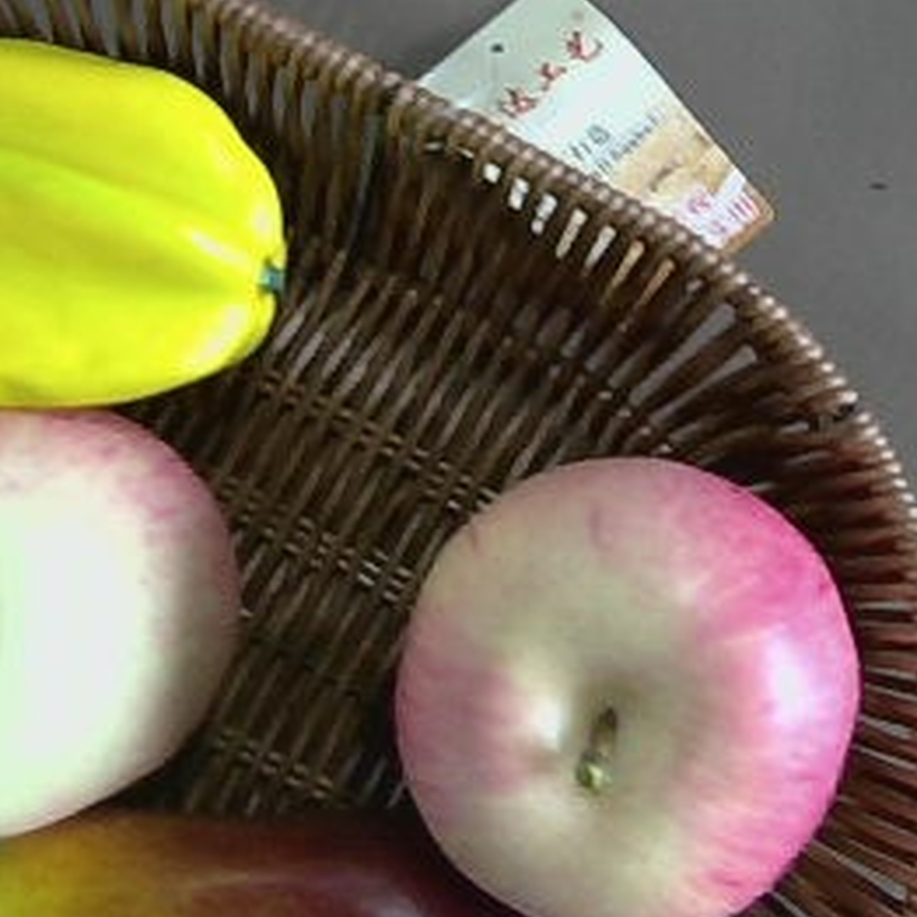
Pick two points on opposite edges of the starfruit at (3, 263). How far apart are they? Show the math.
Real size ≈ 6.8 cm
Edges: (3, 40), (3, 404)
Size in the image = 404 - 40 = 364 px
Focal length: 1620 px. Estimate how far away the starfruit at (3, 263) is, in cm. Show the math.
Depth = focal length · real size / size in the image = 1620 · 6.8 / 364 = 30.3 cm
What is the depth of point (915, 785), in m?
0.298
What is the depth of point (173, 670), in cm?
28.8
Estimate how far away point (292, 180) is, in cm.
32.8
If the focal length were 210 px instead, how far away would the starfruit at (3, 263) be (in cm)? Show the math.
Depth = focal length · real size / size in the image = 210 · 6.8 / 364 = 3.9 cm
